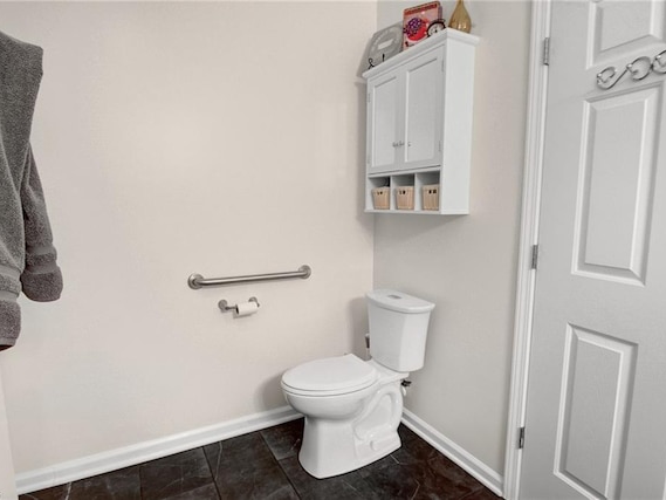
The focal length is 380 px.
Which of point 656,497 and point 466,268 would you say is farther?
point 466,268

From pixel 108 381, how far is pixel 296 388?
2.81ft

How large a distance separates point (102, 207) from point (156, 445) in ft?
3.72

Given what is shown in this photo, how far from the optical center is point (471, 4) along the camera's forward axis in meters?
1.56

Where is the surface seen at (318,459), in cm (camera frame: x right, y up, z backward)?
(-6, -92, -168)

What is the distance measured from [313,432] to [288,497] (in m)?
0.26

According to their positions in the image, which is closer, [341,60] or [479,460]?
[479,460]

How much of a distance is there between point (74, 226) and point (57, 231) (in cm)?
6

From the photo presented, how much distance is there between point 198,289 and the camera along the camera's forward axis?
1.82 meters

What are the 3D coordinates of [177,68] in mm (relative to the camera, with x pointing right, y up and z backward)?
(-688, 800, -1672)

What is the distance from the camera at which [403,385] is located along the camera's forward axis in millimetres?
1952

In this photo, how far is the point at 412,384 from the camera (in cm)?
206

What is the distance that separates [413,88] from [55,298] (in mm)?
1526

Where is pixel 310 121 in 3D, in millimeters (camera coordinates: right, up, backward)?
(-118, 671, -1991)

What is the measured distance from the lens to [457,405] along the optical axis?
178 centimetres

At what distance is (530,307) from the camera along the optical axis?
4.63 ft

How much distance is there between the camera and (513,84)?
1424 mm

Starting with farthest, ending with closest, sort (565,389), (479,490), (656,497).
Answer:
1. (479,490)
2. (565,389)
3. (656,497)

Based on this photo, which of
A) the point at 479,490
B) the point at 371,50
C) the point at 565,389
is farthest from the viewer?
the point at 371,50

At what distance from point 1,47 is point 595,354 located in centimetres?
179

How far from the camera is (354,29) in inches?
80.5

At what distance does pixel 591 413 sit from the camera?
1.25 meters

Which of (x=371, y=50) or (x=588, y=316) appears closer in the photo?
(x=588, y=316)
